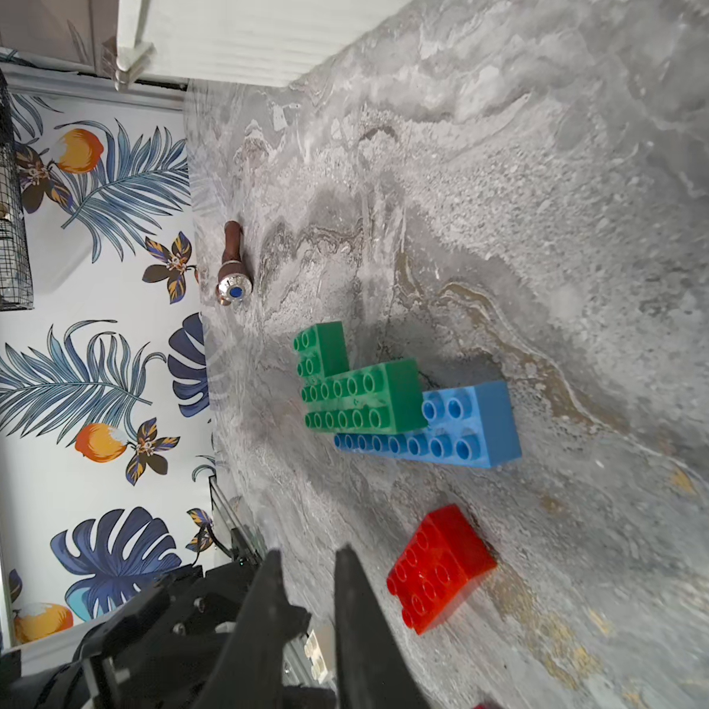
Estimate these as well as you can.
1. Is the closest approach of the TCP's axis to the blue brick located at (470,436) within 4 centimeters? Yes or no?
no
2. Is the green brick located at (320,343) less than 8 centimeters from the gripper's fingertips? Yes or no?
no
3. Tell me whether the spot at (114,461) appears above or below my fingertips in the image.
In the image, the spot at (114,461) is above the fingertips.
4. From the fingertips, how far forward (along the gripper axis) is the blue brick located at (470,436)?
7 centimeters more.
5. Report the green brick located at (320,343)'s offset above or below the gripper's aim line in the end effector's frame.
The gripper should go 2 centimeters down.
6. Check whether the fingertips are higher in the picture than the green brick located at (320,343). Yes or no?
No.
